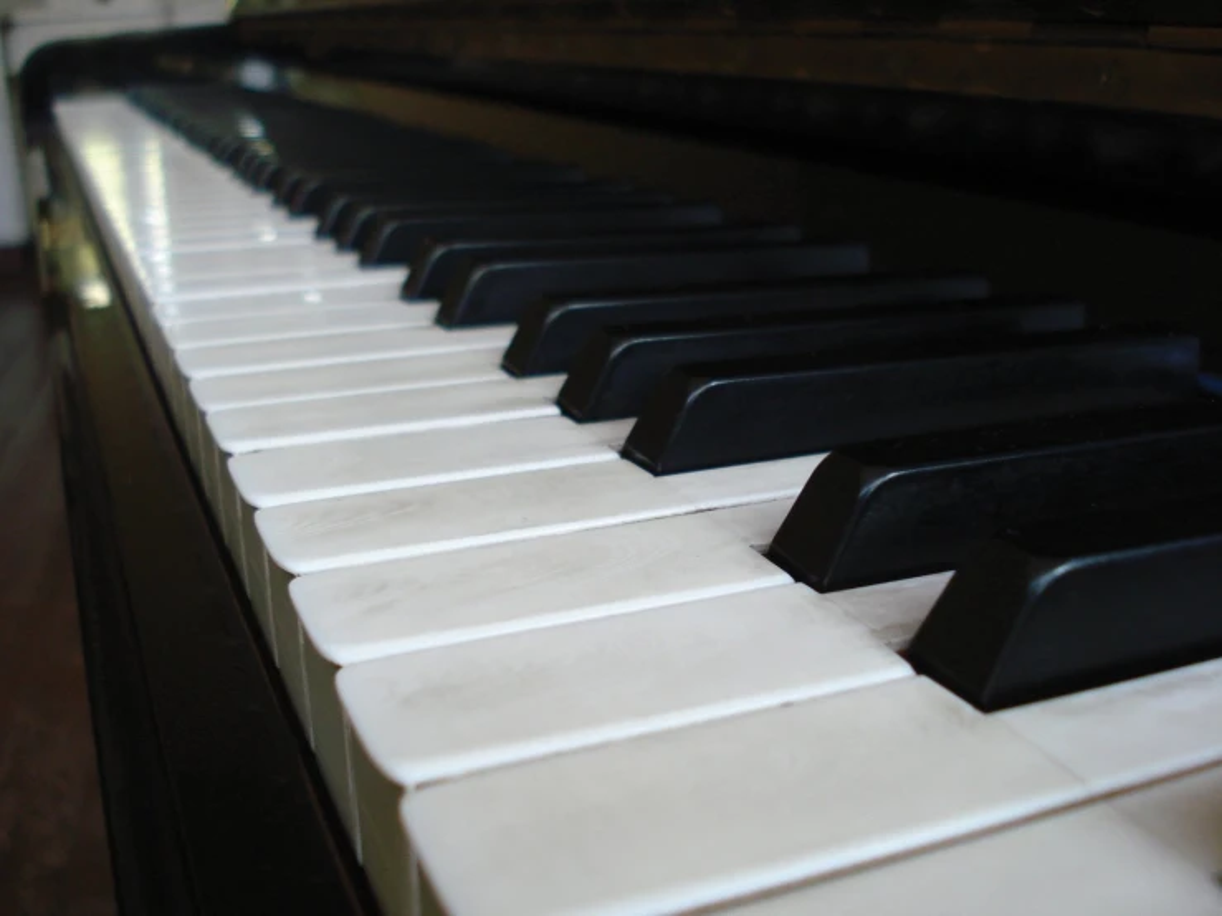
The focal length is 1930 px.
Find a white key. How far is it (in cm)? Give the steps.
Pixel: (606, 680)
Opposite edges: (353, 725), (888, 650)
Size in the image = sqrt((888 - 353)^2 + (725 - 650)^2) = 540 px
Physical size ≈ 5.1 cm
Distance = focal length * physical size / size in the image = 1930 * 5.1 / 540 = 18.2 cm
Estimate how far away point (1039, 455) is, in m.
0.211
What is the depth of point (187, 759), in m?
0.207
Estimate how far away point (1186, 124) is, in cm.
24.3
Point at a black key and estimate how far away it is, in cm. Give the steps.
Pixel: (897, 395)
Opposite edges: (634, 425), (1199, 356)
Size in the image = sqrt((1199 - 634)^2 + (425 - 356)^2) = 569 px
Physical size ≈ 7.3 cm
Distance = focal length * physical size / size in the image = 1930 * 7.3 / 569 = 24.8 cm
